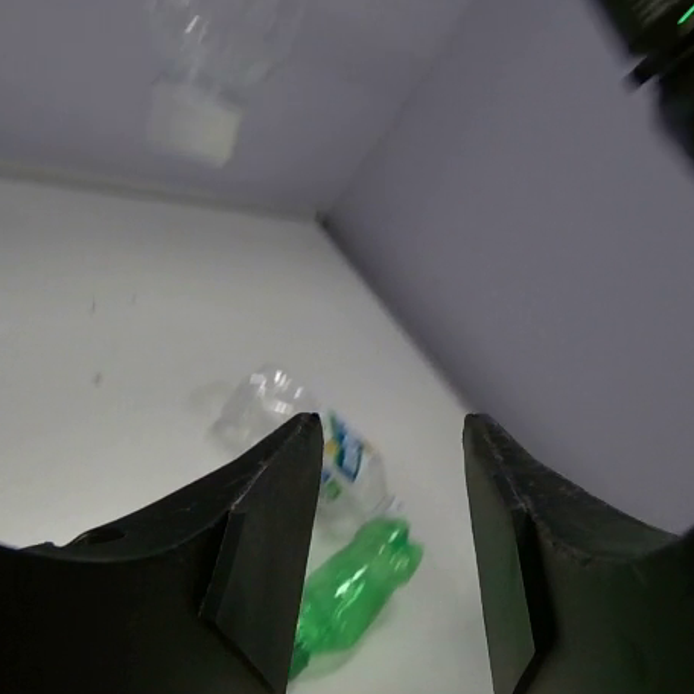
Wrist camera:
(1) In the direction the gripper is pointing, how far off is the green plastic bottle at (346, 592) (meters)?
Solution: 0.070
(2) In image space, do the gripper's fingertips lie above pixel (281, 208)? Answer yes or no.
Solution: no
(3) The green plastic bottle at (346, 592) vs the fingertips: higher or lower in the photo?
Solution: lower
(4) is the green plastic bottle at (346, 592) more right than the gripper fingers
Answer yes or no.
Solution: no
